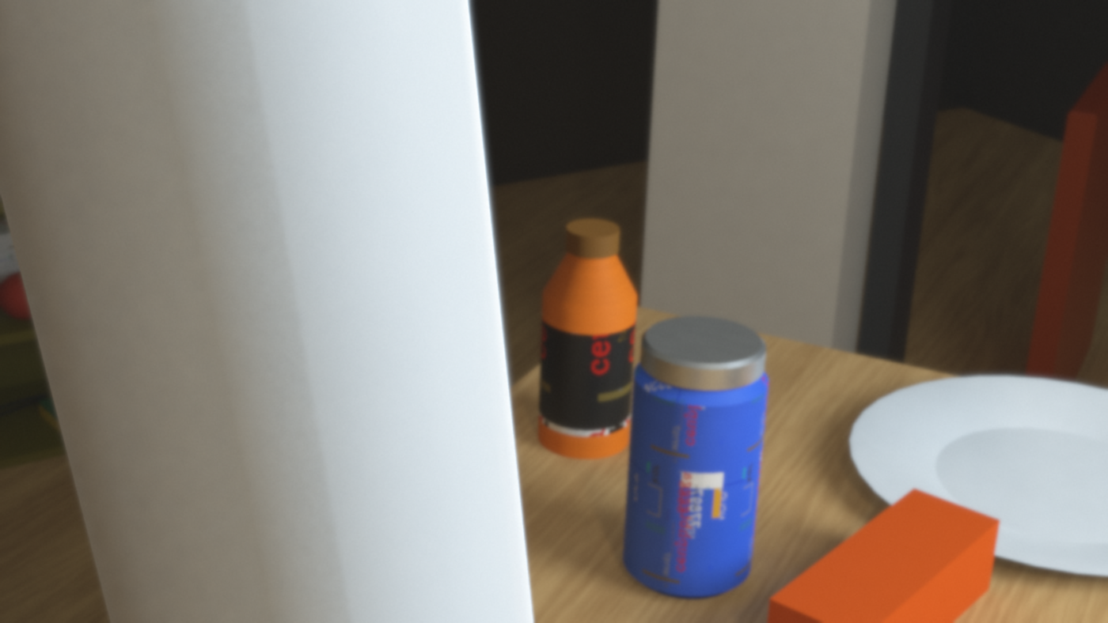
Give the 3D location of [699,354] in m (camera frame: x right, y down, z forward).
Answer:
(0.068, 0.020, 0.773)

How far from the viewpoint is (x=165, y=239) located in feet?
0.77

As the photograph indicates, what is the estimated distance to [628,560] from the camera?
0.82 metres

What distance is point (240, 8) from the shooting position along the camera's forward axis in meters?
0.22

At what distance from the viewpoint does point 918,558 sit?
2.568 ft

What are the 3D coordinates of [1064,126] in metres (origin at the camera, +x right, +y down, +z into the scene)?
(1.426, -0.516, 4.585)

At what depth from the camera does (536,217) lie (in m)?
3.88

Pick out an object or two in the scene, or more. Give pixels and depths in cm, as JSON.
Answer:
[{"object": "bottle", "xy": [587, 346], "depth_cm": 92.0}]

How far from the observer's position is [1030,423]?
100.0 centimetres

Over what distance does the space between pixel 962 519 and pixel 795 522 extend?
4.05 inches

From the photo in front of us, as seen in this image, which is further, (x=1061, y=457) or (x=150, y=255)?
(x=1061, y=457)

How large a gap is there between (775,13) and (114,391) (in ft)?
7.44

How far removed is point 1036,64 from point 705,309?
236.5cm

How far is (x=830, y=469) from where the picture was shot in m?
0.95

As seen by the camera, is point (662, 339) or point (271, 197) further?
point (662, 339)

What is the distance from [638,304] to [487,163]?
79.6cm

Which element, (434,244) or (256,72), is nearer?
(256,72)

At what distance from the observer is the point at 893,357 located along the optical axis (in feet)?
9.04
